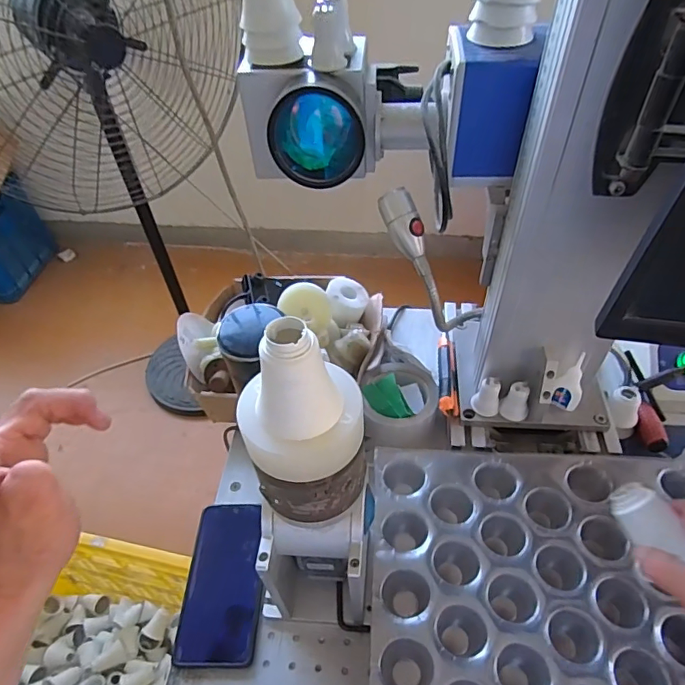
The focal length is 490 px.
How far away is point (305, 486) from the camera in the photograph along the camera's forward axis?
1.001 feet

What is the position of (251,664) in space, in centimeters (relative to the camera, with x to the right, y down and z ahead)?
(-8.6, 30.6, 42.7)

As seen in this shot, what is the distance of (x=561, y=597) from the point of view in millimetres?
412

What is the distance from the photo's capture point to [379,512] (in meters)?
0.474

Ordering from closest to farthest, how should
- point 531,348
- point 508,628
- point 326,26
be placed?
point 508,628, point 326,26, point 531,348

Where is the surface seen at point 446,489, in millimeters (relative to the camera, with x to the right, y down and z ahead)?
(109, 156, 490)

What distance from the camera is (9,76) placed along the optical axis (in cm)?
94.5

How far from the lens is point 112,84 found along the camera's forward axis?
3.704 ft

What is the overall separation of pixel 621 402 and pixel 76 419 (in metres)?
0.573

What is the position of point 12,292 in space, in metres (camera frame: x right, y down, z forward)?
(-1.479, -0.202, 2.294)

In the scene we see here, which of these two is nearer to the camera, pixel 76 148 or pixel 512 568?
pixel 512 568

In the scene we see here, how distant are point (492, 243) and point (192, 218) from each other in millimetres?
2180

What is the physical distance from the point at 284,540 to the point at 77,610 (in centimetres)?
113.4

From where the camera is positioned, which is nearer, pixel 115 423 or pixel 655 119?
pixel 655 119

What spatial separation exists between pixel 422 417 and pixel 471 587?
192 mm

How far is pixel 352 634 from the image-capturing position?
44.0cm

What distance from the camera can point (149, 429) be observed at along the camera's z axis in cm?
168.6

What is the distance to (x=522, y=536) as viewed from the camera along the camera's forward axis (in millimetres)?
463

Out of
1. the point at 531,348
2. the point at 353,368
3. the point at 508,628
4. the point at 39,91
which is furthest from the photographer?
the point at 39,91

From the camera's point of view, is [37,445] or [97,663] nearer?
[37,445]

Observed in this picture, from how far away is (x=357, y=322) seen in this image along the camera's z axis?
2.283 feet

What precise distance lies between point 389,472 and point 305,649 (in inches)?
7.70

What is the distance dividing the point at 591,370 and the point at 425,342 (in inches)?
9.52
